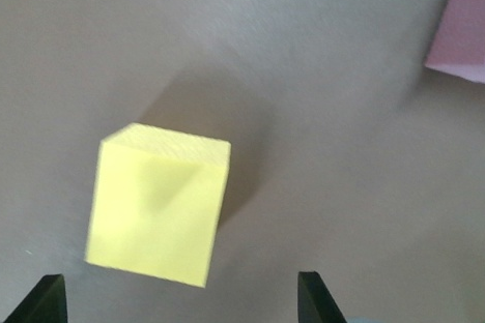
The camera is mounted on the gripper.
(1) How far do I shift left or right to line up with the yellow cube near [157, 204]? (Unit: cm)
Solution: 1.4 cm to the left
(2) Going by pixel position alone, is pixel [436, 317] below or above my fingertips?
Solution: below
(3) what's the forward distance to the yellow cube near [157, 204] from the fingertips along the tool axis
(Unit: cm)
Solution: 3.1 cm
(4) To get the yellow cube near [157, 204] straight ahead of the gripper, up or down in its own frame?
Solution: up
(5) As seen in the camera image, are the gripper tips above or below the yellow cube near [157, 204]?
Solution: below
